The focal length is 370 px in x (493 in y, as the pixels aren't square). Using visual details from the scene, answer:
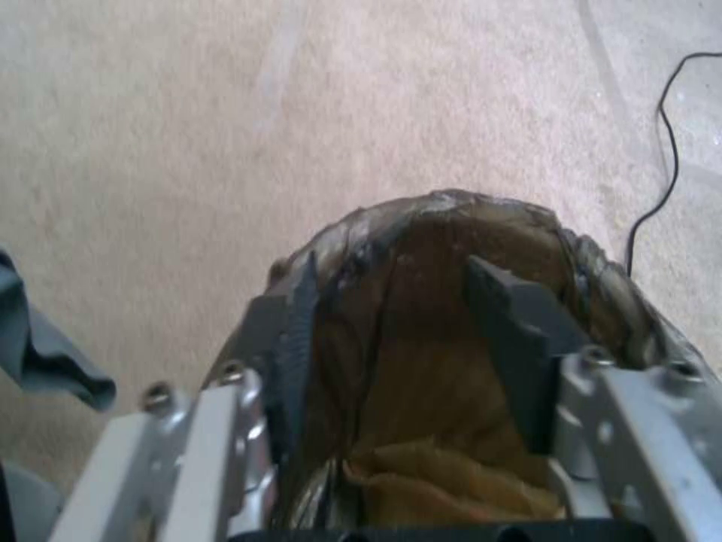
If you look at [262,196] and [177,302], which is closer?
[177,302]

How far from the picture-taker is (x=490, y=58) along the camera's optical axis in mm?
780

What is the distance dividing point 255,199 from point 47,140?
0.883 ft

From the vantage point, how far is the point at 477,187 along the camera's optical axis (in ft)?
2.028

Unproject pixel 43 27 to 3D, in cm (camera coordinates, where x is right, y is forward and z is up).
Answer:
(-47.1, 54.7, 27.7)

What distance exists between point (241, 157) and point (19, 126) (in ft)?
0.904

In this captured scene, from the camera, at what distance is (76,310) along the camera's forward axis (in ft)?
1.332

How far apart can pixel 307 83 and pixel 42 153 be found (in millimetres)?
376

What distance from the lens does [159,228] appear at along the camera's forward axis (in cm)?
46.5

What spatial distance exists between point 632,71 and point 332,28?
745mm

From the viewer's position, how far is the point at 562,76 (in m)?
0.815

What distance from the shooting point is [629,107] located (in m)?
0.824

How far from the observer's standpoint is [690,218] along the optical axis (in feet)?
2.328

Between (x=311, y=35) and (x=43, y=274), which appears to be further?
(x=311, y=35)

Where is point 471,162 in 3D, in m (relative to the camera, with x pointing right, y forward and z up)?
(0.195, 0.638, 0.145)

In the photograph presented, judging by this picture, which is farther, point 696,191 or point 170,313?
point 696,191

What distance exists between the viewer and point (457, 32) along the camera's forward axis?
2.589 ft

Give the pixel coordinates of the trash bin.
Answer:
(451, 226)
